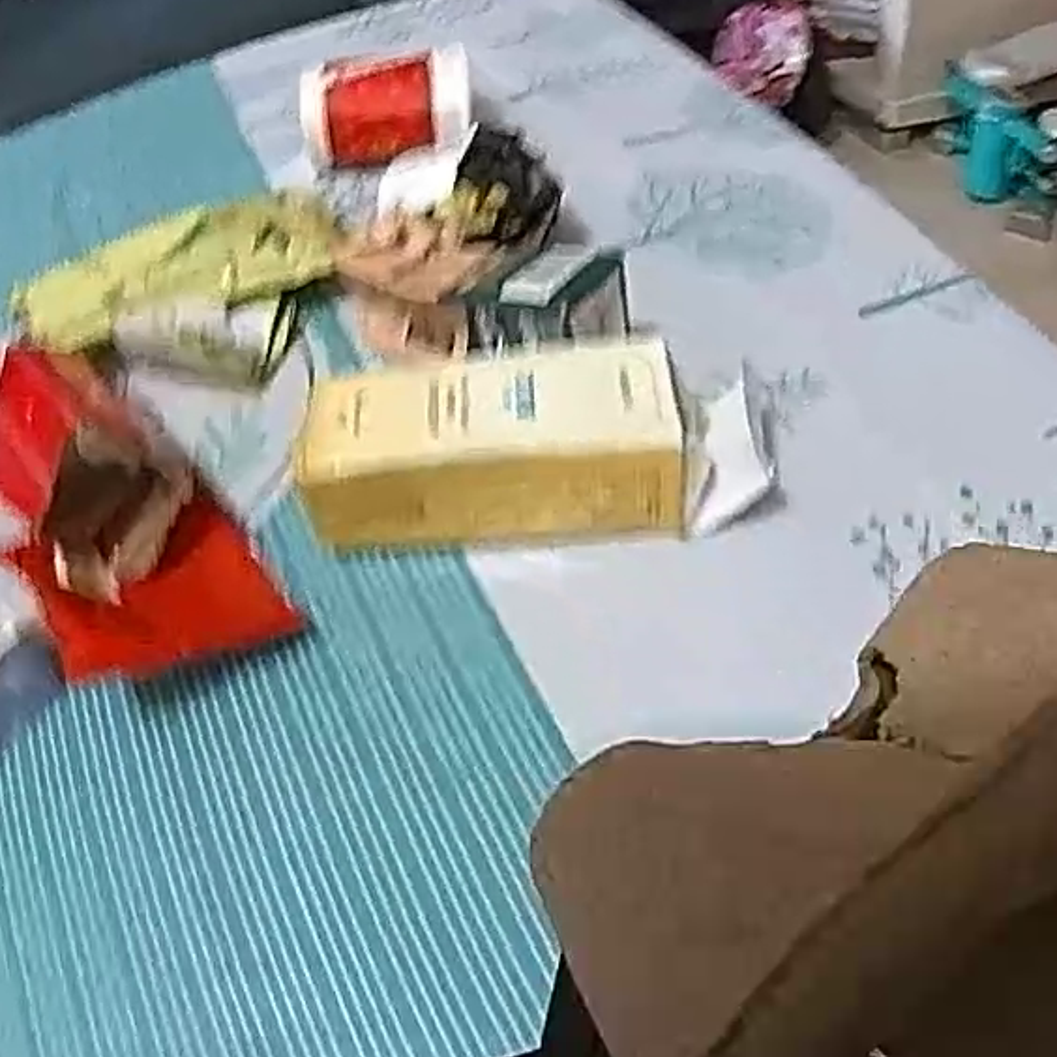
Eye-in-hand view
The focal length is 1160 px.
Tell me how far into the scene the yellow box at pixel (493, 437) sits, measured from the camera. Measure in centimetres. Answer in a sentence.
The depth of the yellow box at pixel (493, 437) is 32.7 centimetres.
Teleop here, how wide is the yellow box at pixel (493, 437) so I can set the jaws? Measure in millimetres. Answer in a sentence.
The true width of the yellow box at pixel (493, 437) is 56 millimetres.
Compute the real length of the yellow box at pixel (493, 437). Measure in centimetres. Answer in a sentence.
The estimated length of the yellow box at pixel (493, 437) is 11.4 centimetres.
